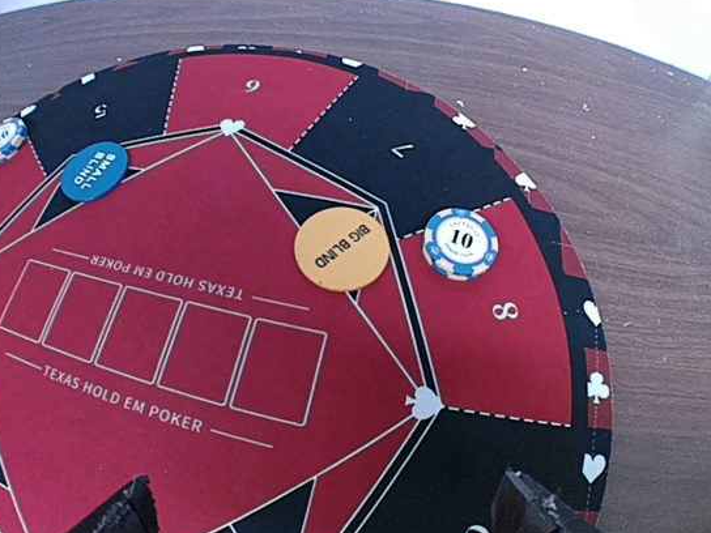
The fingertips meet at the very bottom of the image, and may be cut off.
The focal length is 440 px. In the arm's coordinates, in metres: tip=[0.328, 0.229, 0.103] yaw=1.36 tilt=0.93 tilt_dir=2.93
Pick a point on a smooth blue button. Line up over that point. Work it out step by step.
Smooth blue button: pixel (96, 170)
Spot straight below the gripper: (331, 504)
Error right in the image: about -0.146 m
Error up in the image: about 0.187 m
Image right, in the arm's axes = (cos(yaw), sin(yaw)) = (cos(1.36), sin(1.36)) = (0.209, 0.978)
Image up, in the arm's axes = (-sin(yaw), cos(yaw)) = (-0.978, 0.209)
Move = error right * image right + error up * image up = -0.146 * (0.209, 0.978) + 0.187 * (-0.978, 0.209) = (-0.213, -0.104) m
New position = tip + move = (0.328, 0.229) + (-0.213, -0.104) = (0.115, 0.125) m
Length of the move = sqrt((-0.213)^2 + (-0.104)^2) = 0.237 m
Lined up already (within 0.02 m)? 0.237 >= 0.02, so no
